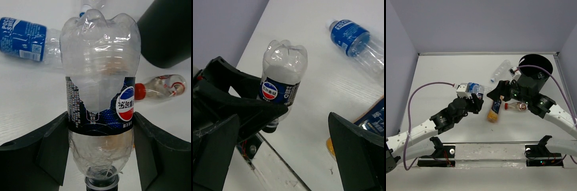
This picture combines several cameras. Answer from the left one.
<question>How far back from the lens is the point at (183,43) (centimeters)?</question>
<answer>approx. 33.7 cm</answer>
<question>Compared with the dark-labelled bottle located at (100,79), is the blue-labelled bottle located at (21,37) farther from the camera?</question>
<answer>yes</answer>
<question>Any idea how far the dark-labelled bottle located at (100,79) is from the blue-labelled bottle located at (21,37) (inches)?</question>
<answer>approx. 8.7 in</answer>
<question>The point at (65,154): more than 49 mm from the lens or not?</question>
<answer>yes</answer>
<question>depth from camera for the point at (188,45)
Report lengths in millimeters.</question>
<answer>approx. 335 mm</answer>
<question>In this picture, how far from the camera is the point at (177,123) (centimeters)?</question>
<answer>approx. 40.7 cm</answer>
